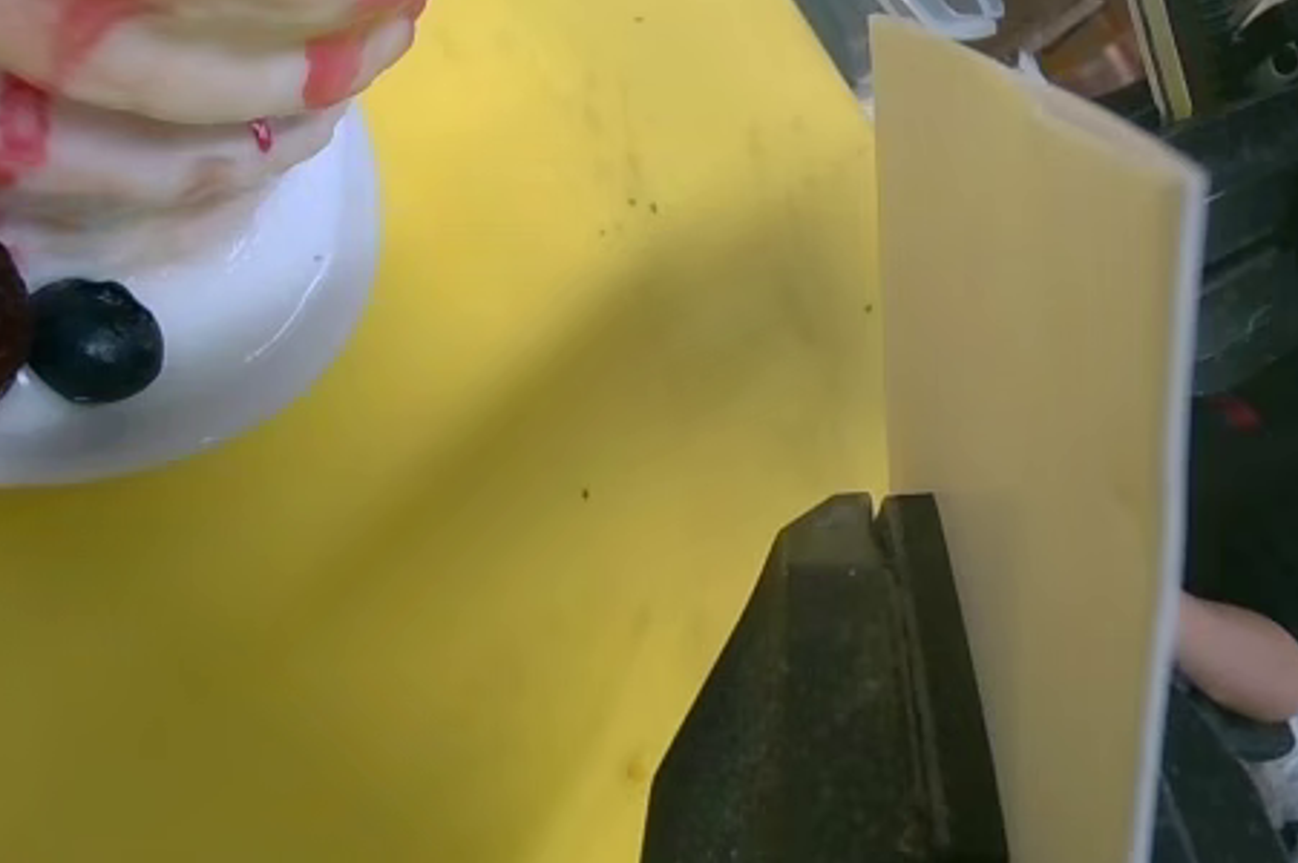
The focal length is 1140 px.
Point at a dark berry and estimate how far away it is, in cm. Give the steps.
Location: (99, 349)
Opposite edges: (94, 404), (100, 283)
Apparent span = sqrt((100 - 94)^2 + (404 - 283)^2) = 121 px
True span: about 1.2 cm
Distance from the camera = focal length * true span / apparent span = 1140 * 1.2 / 121 = 11.3 cm
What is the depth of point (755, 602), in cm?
7.4
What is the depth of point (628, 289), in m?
0.240
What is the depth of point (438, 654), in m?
0.150
